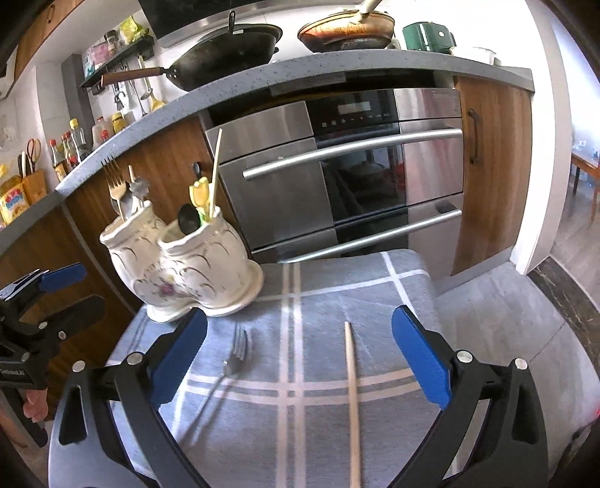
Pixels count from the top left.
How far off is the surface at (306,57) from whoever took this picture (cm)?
30.7cm
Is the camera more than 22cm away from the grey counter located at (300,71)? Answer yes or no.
yes
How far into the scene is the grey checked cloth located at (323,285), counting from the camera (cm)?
27.6cm
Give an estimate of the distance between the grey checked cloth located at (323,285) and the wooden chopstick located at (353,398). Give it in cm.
14.3cm
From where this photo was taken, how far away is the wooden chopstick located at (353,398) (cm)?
15.7cm
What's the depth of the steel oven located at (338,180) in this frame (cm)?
47.4cm
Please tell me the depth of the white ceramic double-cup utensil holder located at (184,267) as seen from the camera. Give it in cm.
21.4cm
